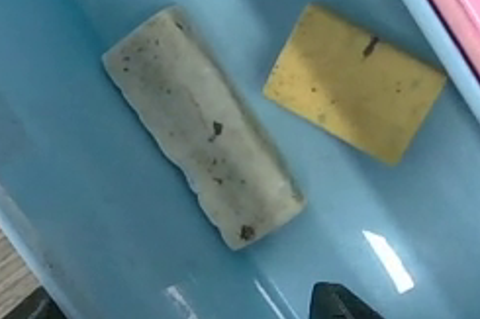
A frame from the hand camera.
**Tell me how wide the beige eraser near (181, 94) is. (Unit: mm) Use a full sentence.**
For the beige eraser near (181, 94), the width is 21 mm.

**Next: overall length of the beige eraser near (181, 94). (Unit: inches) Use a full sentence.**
A ruler laid along the beige eraser near (181, 94) would read about 2.2 in.

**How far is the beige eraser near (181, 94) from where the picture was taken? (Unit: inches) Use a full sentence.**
The distance between the lens and the beige eraser near (181, 94) is 6.8 in.

